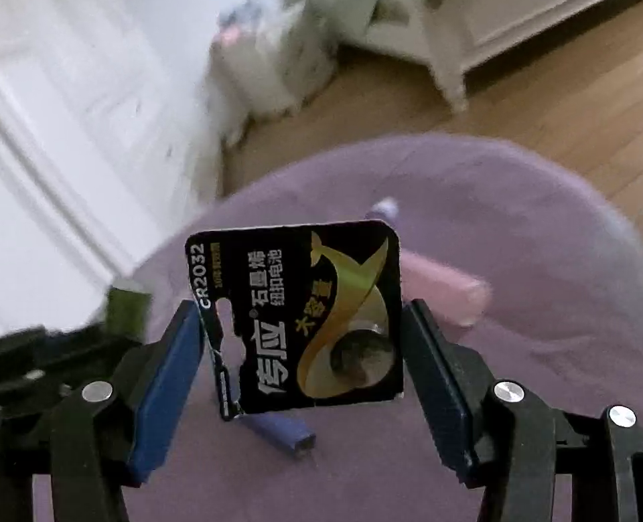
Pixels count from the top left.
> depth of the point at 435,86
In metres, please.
Looks like 1.831m.
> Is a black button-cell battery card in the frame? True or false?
True
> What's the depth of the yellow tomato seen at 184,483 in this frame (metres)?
This image doesn't seem to have a yellow tomato in it.
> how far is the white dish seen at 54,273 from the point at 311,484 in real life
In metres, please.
I'd need a view that shows the white dish, and this one doesn't.
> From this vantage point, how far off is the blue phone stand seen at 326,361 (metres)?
I'd need a view that shows the blue phone stand, and this one doesn't.
